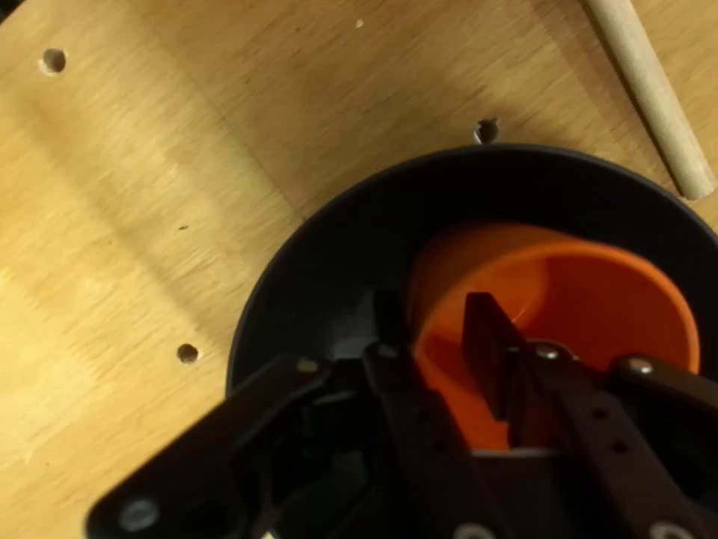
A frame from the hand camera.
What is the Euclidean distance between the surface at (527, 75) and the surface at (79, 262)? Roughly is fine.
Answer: 21 cm
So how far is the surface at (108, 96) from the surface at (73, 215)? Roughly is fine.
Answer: 5 cm
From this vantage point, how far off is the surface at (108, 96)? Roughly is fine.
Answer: 23 cm
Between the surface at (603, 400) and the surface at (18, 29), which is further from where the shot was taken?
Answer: the surface at (18, 29)
